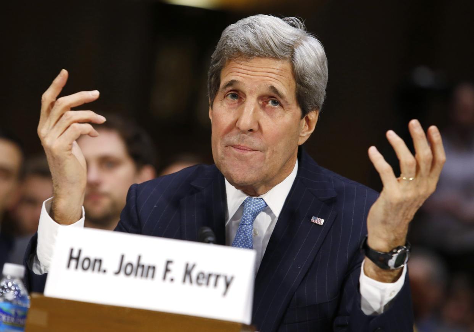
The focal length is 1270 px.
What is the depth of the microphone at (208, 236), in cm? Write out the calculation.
Edge pixels: (207, 226), (207, 243)
Actual span across the view ≈ 4.2 cm
Span in pixels = 243 - 226 = 17 px
Distance from the camera = focal length × actual span / span in pixels = 1270 × 4.2 / 17 = 313.8 cm
